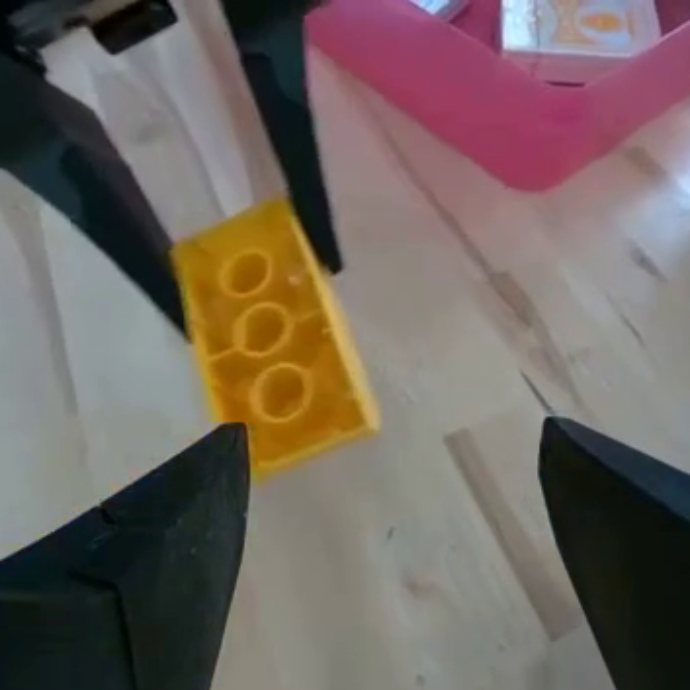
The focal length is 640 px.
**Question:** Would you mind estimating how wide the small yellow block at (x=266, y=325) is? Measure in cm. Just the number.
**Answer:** 3.3

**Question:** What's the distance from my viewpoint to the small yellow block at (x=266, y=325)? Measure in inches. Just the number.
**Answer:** 5.6

